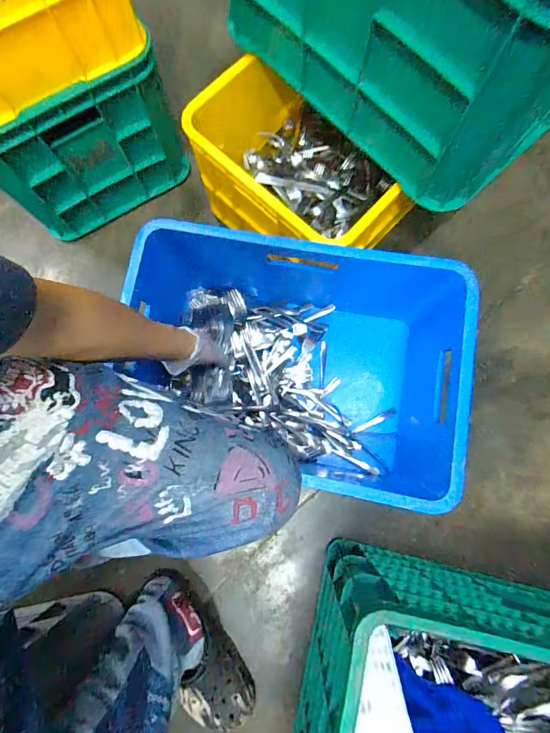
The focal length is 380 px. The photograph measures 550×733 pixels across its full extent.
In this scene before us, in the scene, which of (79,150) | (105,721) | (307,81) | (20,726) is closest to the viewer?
(20,726)

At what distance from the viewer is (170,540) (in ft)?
1.249

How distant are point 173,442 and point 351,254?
379 mm

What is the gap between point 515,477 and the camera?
30.03 inches

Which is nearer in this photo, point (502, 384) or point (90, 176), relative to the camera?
point (90, 176)

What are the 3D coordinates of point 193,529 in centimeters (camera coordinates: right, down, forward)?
(-8.0, 15.9, 37.1)

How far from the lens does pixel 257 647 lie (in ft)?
2.360

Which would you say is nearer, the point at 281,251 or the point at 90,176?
the point at 281,251

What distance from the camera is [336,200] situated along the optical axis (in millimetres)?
778

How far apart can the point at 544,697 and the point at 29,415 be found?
818mm

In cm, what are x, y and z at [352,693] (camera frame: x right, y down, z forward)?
(8.2, 35.1, 41.6)

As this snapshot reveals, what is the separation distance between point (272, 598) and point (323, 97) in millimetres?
861

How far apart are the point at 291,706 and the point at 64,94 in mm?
1109

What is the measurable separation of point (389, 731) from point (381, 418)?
18.73 inches

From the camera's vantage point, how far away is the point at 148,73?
612mm

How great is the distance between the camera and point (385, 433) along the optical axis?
0.756m

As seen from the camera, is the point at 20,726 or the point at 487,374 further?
the point at 487,374

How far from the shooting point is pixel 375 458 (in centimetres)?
73.9

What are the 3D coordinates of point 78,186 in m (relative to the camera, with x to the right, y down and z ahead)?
(-0.389, -0.358, 0.730)

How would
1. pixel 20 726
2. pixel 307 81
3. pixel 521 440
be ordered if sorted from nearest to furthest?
pixel 20 726, pixel 307 81, pixel 521 440

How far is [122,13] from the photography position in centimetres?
50.9

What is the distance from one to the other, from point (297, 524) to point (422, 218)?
2.441 ft

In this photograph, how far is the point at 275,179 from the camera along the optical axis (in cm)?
78.2
